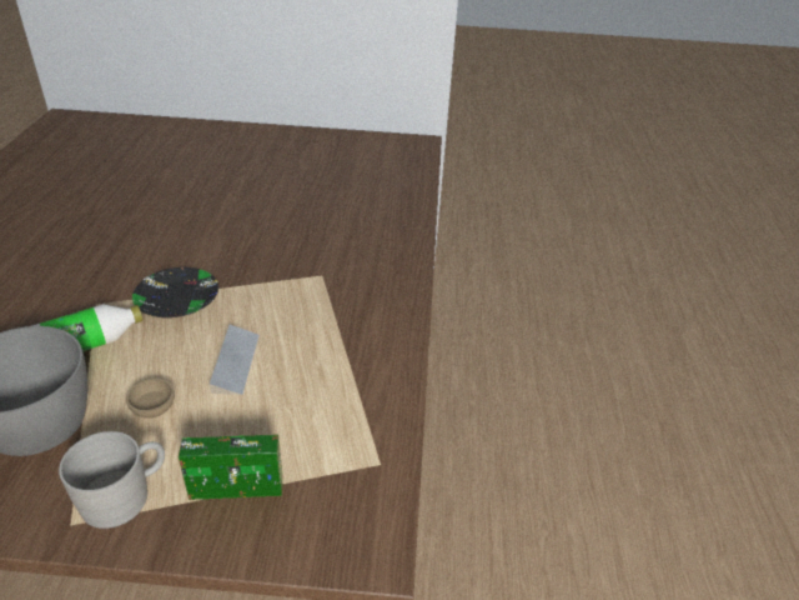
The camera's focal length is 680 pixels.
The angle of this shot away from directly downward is 52°.
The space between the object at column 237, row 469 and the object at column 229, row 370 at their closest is 16.4 centimeters.
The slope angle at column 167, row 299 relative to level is 0°.
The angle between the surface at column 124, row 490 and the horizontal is 89°.
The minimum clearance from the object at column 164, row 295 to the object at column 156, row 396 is 15.6 centimeters.
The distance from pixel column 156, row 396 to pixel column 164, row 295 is 26.3 centimeters.
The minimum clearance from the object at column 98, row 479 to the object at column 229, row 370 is 15.6 centimeters.
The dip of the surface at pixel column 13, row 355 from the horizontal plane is 82°.
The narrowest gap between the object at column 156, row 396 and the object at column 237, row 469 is 13.4 centimeters.
